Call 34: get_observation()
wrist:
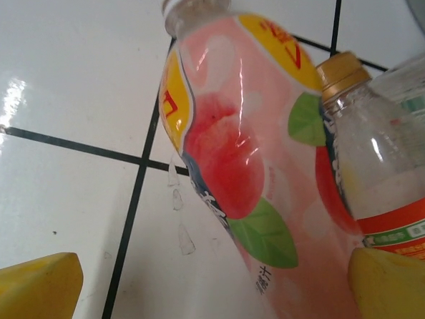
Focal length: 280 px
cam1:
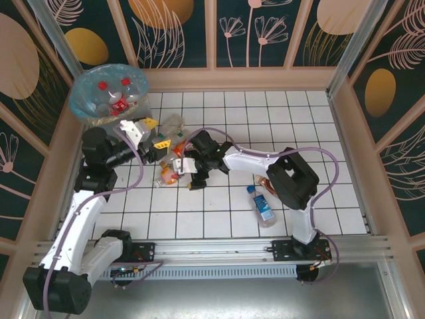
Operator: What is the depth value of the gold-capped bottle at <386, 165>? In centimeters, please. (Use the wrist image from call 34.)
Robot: The camera is 12.8 cm from the gold-capped bottle at <386, 165>.
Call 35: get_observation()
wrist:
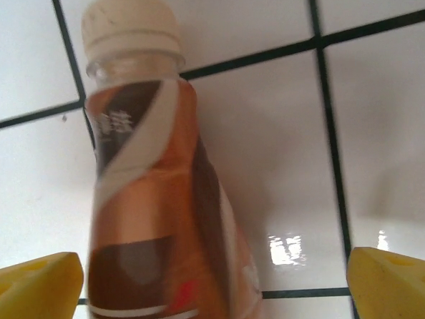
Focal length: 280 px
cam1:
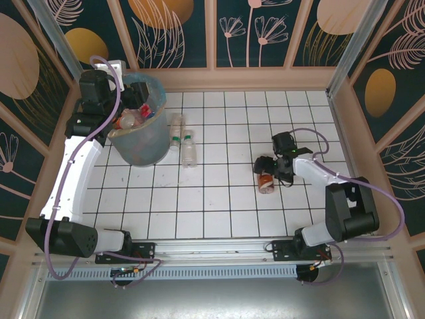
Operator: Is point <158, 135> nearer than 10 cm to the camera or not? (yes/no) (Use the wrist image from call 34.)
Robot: No.
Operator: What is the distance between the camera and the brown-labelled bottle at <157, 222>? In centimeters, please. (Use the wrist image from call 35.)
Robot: Estimated at 8.0 cm.
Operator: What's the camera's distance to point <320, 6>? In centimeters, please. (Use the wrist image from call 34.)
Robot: Approximately 18.8 cm.
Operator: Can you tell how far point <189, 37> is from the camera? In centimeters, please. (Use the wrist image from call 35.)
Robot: Roughly 11.0 cm from the viewpoint.
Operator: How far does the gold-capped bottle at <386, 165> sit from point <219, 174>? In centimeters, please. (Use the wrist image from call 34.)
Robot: About 8.2 cm apart.
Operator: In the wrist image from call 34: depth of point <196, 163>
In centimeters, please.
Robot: Close to 10.6 cm.
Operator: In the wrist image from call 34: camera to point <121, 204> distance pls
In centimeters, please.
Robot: Maybe 13.7 cm.
